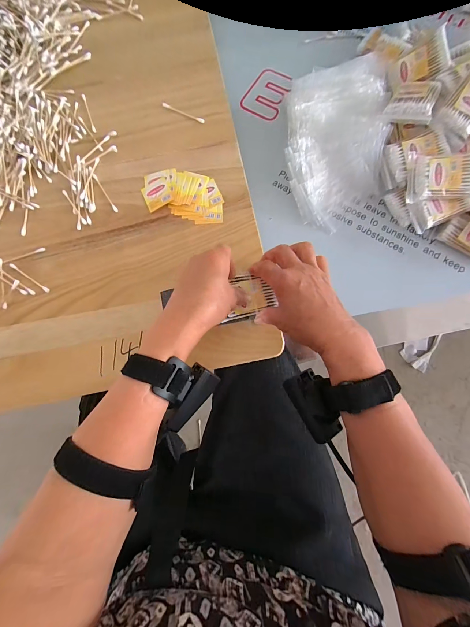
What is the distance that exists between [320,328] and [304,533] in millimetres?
218

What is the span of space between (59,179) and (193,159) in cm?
19.6

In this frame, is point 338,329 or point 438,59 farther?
point 438,59

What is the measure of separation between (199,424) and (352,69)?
565 mm

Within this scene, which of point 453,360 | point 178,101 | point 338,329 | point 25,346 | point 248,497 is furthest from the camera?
point 453,360

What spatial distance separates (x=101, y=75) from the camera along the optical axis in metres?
0.440

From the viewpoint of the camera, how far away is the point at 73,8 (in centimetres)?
45.2

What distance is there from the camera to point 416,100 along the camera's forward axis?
371 millimetres

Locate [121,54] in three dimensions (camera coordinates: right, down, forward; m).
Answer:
(-0.180, -0.411, 0.443)

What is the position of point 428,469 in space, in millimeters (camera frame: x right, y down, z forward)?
(147, 118, 212)

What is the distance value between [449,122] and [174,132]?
383mm

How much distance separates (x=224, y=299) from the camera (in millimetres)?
289

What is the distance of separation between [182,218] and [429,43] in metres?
0.430

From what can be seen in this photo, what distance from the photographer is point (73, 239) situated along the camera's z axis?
390 millimetres

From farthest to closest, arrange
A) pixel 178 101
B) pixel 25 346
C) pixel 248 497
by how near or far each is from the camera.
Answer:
pixel 178 101 → pixel 25 346 → pixel 248 497

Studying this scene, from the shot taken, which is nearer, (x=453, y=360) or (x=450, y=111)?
(x=450, y=111)

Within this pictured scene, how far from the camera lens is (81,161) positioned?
40.5 centimetres

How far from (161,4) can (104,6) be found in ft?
0.309

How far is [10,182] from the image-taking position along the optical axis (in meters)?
0.399

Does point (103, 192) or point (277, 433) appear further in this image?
point (103, 192)

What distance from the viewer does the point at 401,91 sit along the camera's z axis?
1.313 ft

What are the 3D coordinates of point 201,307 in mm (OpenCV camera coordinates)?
(-33, -5, 268)

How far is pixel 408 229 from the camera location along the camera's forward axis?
0.425 m
